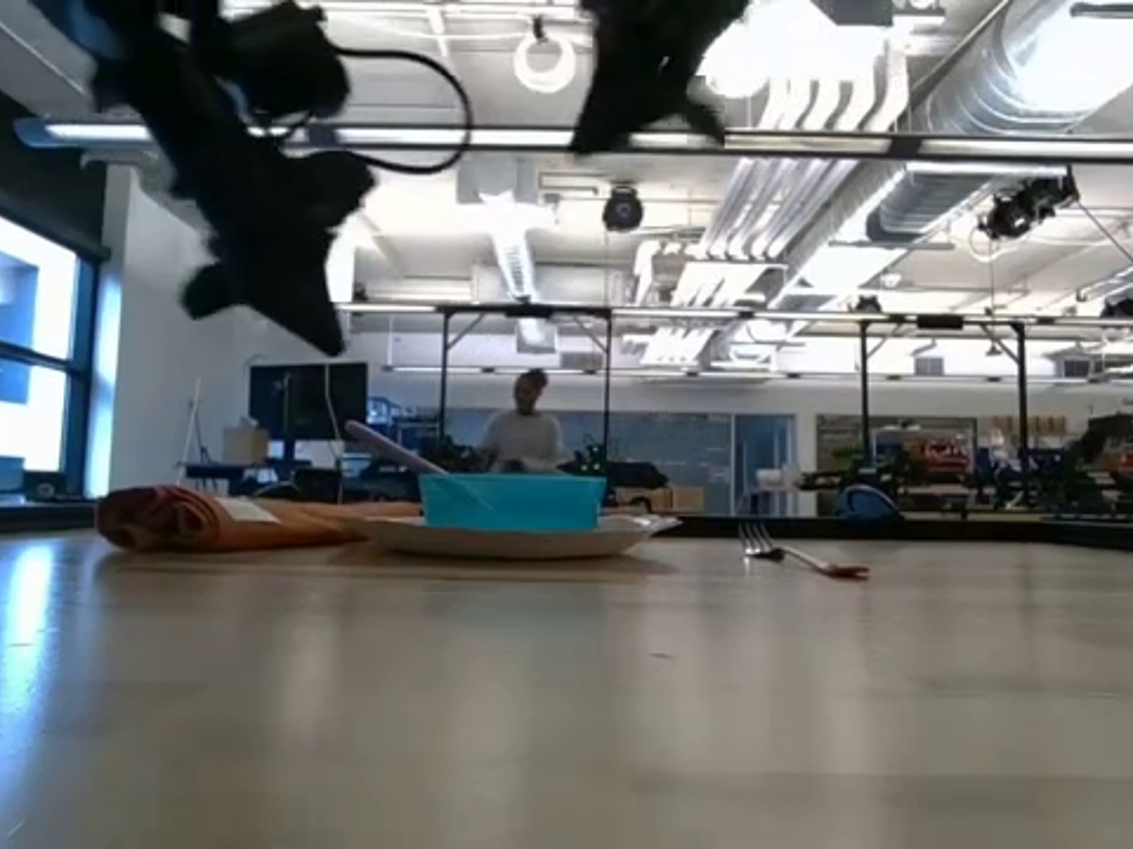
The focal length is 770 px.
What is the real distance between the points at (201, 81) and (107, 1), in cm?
6.1
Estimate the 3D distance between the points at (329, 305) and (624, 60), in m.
0.251
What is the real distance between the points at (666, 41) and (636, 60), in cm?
2.3
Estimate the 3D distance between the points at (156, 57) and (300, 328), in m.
0.180
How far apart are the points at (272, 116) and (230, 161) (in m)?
0.059
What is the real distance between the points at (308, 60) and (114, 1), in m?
0.111
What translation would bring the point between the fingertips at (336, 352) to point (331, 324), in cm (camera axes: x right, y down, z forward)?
0.0, -1.8, -0.9
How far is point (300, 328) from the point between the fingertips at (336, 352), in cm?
2.7
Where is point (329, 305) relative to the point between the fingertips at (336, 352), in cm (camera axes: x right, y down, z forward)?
-0.2, -3.1, -1.0
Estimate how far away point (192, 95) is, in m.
0.473
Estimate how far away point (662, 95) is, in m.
0.537
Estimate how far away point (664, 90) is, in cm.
54.3
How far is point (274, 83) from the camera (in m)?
0.502
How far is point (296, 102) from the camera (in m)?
0.521
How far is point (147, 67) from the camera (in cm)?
46.6
